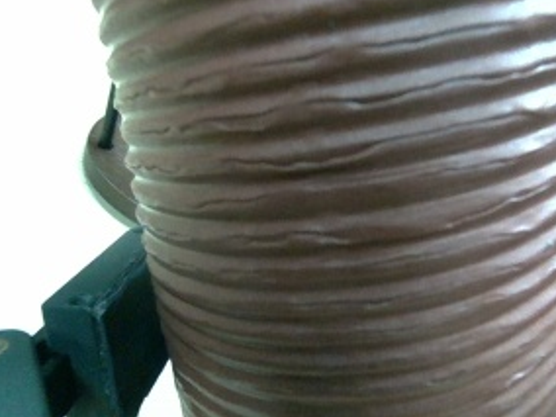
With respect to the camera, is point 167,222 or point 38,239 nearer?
point 167,222

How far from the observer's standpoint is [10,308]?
156 mm

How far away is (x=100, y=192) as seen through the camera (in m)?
0.22

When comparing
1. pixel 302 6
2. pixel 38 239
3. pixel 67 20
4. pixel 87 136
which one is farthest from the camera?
pixel 67 20

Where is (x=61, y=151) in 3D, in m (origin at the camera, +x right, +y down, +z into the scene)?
(-0.108, -0.029, 0.228)

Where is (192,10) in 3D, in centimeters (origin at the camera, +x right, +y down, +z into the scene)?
(-0.9, -2.1, 4.7)

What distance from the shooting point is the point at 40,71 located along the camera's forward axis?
27.6cm

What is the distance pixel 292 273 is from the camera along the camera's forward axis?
5.1 centimetres

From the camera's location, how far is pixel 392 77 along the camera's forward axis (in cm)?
4.4

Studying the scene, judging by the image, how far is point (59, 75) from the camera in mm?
281

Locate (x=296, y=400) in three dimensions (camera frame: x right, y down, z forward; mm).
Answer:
(3, 25, 56)

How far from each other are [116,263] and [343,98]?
50 mm

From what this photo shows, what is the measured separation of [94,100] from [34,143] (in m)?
0.06

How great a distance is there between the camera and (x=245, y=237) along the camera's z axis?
5.2 cm

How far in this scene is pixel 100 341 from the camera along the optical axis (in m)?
0.07

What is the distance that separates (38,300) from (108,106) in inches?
3.93

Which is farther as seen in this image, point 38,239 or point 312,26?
point 38,239

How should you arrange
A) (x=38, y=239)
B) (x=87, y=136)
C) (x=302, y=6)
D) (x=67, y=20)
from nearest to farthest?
(x=302, y=6), (x=38, y=239), (x=87, y=136), (x=67, y=20)

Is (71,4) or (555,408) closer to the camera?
(555,408)

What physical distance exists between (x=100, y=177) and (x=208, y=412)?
0.17m

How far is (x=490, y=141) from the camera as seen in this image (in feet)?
0.15

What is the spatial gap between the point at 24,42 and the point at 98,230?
17.1 cm

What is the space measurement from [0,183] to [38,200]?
0.02 m
